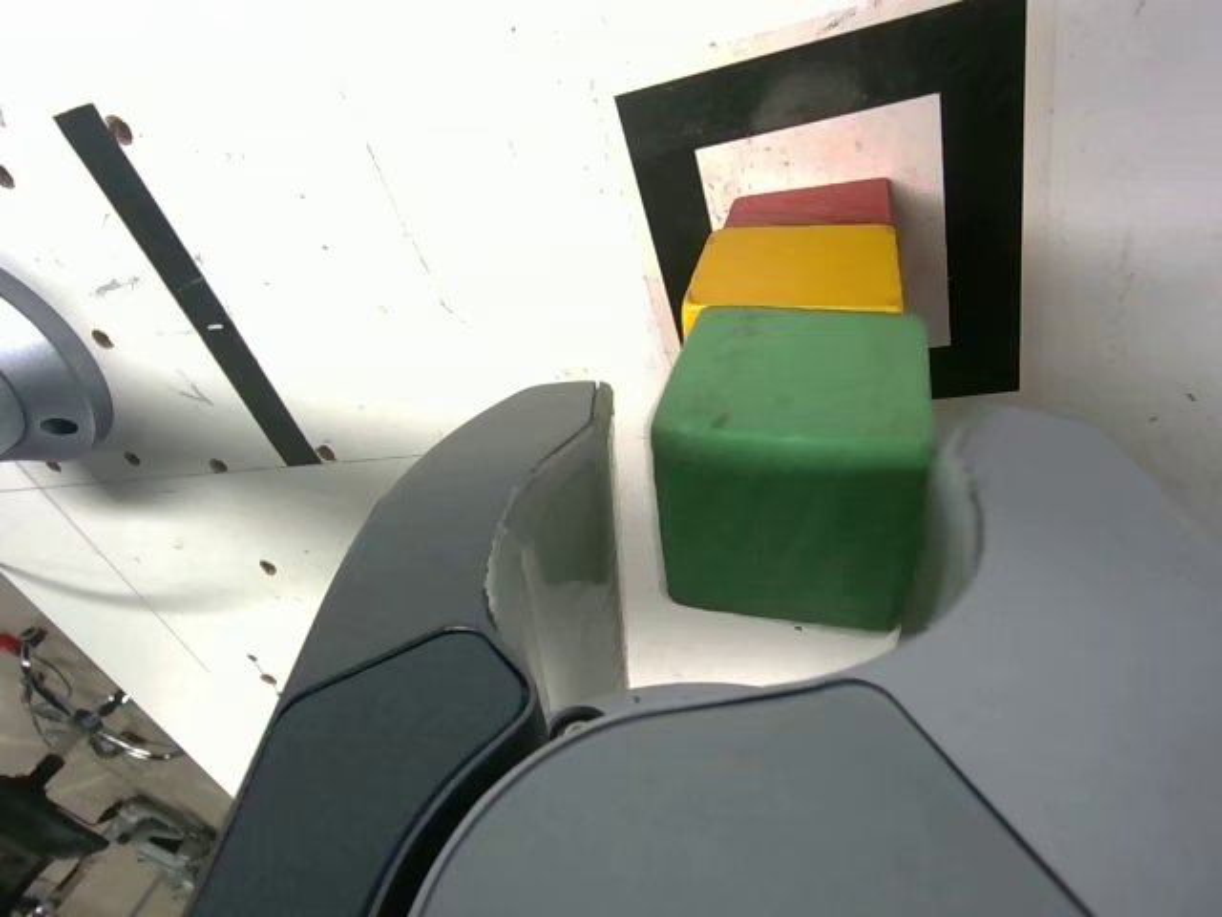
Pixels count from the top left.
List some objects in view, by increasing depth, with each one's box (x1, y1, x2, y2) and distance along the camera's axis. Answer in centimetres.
green block: [651, 308, 936, 630], 10.8 cm
yellow block: [682, 225, 903, 334], 15.0 cm
red block: [724, 178, 892, 227], 18.4 cm

